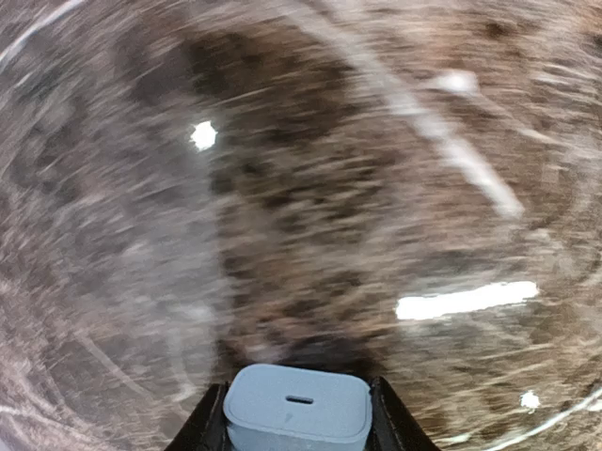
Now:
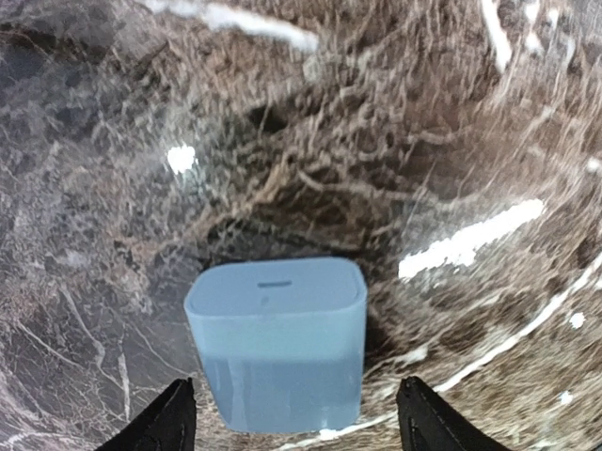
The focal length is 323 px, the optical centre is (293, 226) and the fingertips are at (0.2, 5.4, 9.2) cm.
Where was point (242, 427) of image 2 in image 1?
out of view
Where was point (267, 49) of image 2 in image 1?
[491, 208]
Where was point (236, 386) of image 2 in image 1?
out of view
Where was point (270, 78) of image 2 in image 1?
[481, 231]
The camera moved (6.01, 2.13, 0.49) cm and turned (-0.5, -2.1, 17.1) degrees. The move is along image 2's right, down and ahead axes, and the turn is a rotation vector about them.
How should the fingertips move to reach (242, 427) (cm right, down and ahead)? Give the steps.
Match in image 1: out of view, so can't triangulate
Depth ≈ 8.4 cm
Right of the camera ≈ -1.6 cm
Down from the camera ≈ 6.1 cm
Offset = (right, down, depth) − fingertips = (-1.6, 6.1, 8.4) − (0.2, 5.4, 9.2) = (-1.8, 0.7, -0.8) cm
Between the fingers? yes
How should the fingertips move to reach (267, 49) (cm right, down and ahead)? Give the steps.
Match in image 1: (491, 208)
Lens distortion: too large to triangulate
Depth ≈ 7.2 cm
Right of the camera ≈ -0.6 cm
Down from the camera ≈ -4.4 cm
Offset = (right, down, depth) − fingertips = (-0.6, -4.4, 7.2) − (0.2, 5.4, 9.2) = (-0.8, -9.8, -2.0) cm
Between the fingers? no
